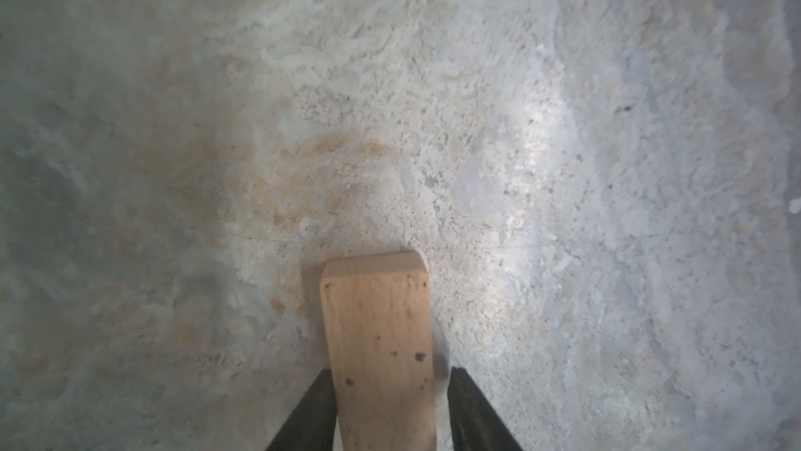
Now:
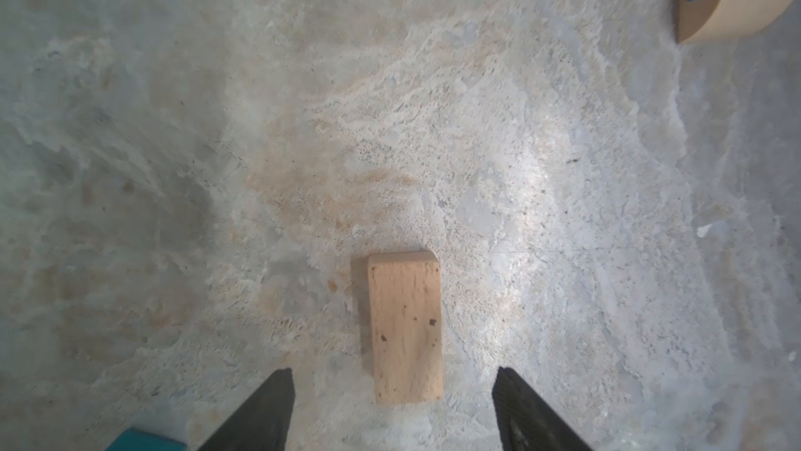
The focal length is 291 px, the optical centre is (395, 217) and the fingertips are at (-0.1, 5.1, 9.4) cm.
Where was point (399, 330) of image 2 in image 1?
[371, 370]
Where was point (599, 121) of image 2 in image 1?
[666, 45]
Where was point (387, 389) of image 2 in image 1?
[358, 447]
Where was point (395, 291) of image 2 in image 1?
[363, 317]
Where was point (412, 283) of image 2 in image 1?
[387, 304]
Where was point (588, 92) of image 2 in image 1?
out of view
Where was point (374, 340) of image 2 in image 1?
[337, 385]
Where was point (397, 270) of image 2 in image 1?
[364, 286]
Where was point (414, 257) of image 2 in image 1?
[390, 264]
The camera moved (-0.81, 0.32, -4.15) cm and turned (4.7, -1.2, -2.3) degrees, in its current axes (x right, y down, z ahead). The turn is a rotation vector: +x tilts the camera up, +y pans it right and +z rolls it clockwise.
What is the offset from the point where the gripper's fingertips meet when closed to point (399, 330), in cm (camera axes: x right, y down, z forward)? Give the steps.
In image 1: (371, 370)
Lens distortion: small
With the camera's turn undone = (371, 370) rotated by (-4.7, 1.2, 2.3) degrees = (369, 401)
Shift in y = 401 - 330 = 71 px
Pixels from centre = 401 - 217 = 184 px
Depth = (focal length * move down - pixels from centre * move ahead) / shift = (291 * 0.32 - 184 * (-4.15)) / 71 = (93.12 - (-763.6)) / 71 = 856.72 / 71 = 12.1 cm
Right of the camera ~ 0.2 cm
Down from the camera ~ 4.4 cm
Offset = (right, down, depth) - fingertips = (0.2, 4.4, 12.1) - (-0.1, 5.1, 9.4) = (0.3, -0.7, 2.7) cm
Between the fingers? no
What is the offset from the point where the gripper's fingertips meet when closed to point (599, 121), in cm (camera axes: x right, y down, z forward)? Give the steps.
In image 1: (666, 45)
Lens distortion: small
With the camera's turn undone = (666, 45) rotated by (-4.7, 1.2, 2.3) degrees = (672, 83)
Shift in x = 672 - 599 = 73 px
Pixels from centre = 672 - 395 = 277 px
Depth = (focal length * move right - pixels from centre * move ahead) / shift = (291 * (-0.81) - 277 * (-4.15)) / 73 = (-235.71 - (-1149.55)) / 73 = 913.84 / 73 = 12.5 cm
Right of the camera ~ 8.8 cm
Down from the camera ~ -3.9 cm
Offset = (right, down, depth) - fingertips = (8.8, -3.9, 12.5) - (-0.1, 5.1, 9.4) = (8.9, -9.0, 3.1) cm
Between the fingers? no
